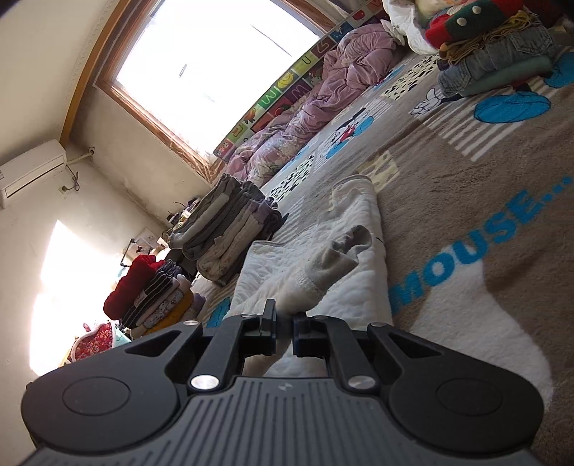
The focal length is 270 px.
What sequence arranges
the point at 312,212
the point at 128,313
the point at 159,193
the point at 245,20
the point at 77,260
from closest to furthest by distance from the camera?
the point at 312,212
the point at 128,313
the point at 245,20
the point at 77,260
the point at 159,193

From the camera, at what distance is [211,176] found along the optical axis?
6.734 ft

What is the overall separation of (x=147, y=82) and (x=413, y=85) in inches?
81.98

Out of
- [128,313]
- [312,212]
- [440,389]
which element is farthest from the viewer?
[128,313]

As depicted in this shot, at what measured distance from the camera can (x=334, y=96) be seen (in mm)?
1268

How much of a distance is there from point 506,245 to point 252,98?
1.944 metres

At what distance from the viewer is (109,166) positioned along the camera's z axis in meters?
2.137

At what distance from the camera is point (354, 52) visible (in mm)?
1154

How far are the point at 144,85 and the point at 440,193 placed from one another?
92.94 inches

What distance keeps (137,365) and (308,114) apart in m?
1.483

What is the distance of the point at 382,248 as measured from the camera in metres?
0.241

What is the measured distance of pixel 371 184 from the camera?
1.116 ft

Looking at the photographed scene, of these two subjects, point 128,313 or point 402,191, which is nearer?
point 402,191

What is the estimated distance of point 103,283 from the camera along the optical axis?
5.457ft

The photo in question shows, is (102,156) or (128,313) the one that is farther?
(102,156)

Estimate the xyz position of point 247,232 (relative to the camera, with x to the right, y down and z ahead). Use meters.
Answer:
(-0.085, -0.024, 0.625)

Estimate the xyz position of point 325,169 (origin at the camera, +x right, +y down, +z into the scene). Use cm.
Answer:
(10.5, -18.4, 64.9)

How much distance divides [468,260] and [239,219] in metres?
0.536

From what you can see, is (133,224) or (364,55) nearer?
(364,55)

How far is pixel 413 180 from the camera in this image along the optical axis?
0.962 ft

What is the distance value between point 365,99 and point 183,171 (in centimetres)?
158.7

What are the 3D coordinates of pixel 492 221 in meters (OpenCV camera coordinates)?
(0.158, -0.016, 0.157)

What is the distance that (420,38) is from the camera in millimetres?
611
